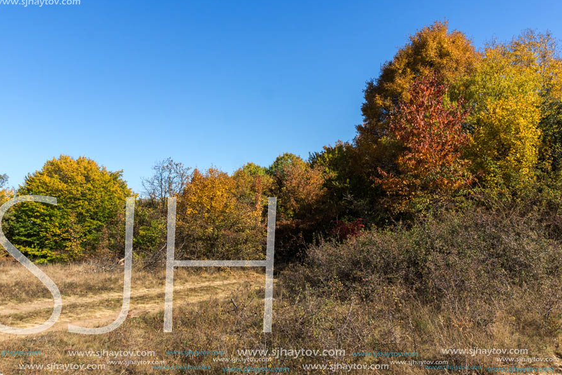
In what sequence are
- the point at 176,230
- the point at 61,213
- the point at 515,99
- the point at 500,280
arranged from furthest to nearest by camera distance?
the point at 61,213 → the point at 176,230 → the point at 515,99 → the point at 500,280

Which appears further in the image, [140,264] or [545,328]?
[140,264]

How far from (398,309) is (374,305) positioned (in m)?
0.53

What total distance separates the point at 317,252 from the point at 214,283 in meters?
5.89

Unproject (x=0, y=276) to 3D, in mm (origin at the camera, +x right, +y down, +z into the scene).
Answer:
(-12083, 3826, 13466)

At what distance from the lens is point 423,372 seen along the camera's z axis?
4554 millimetres

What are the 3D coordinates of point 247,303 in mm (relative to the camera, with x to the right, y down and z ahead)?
(-787, 2707, 7331)

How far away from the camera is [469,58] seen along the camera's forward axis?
19.6m

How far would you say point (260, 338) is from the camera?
5663mm

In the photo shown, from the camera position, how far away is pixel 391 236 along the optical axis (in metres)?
9.82

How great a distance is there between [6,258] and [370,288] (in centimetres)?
2931

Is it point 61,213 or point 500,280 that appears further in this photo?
point 61,213

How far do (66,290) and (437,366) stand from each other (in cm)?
1213

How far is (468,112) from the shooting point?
43.2 ft

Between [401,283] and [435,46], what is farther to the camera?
[435,46]

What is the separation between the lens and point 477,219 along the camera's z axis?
841cm

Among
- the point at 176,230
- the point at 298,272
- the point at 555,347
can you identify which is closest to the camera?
the point at 555,347

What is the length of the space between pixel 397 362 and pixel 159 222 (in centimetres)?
1567

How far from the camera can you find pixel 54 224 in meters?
26.6

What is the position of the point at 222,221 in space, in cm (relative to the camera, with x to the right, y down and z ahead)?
(-337, 197, 1811)

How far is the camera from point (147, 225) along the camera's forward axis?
18453 millimetres

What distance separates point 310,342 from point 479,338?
271 cm

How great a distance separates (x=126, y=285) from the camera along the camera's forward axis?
12553mm
